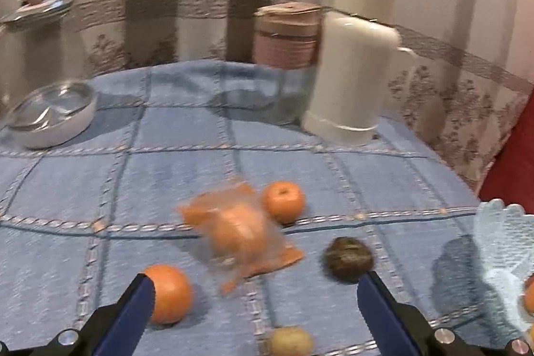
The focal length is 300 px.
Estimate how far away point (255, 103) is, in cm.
46.8
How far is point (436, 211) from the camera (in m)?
0.31
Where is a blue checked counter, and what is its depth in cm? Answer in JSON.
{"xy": [20, 225], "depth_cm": 21.7}
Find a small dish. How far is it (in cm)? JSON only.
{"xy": [51, 115], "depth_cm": 33.1}
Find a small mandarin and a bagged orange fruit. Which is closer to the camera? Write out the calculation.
Small mandarin: at (283, 202), depth ≈ 25.8 cm
Bagged orange fruit: at (240, 237), depth ≈ 20.7 cm
Comparison: 20.7 < 25.8
Closer: bagged orange fruit
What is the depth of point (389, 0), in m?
0.29
